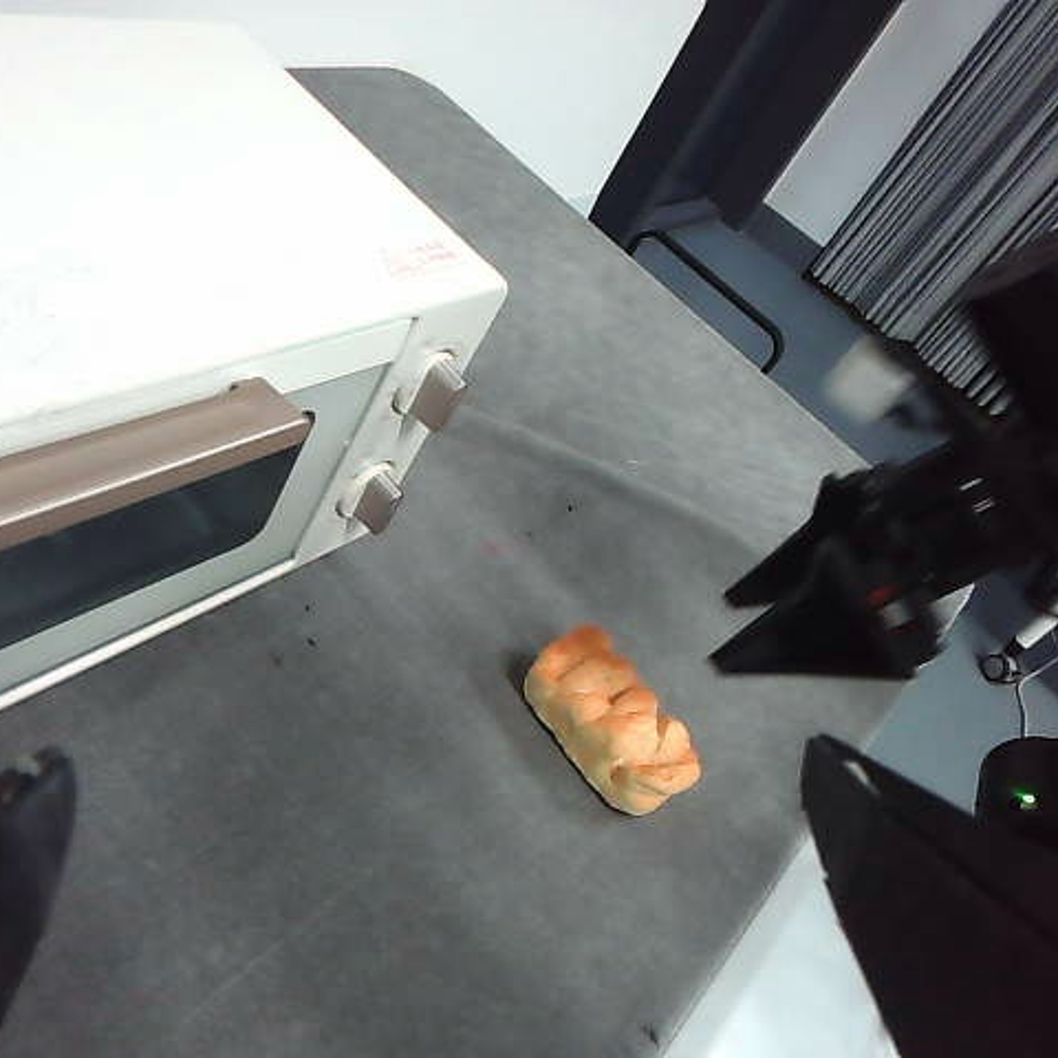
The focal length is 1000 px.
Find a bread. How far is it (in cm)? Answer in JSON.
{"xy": [633, 750], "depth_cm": 52.2}
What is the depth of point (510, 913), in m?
0.48
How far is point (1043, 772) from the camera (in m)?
0.52
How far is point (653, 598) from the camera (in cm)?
68.8
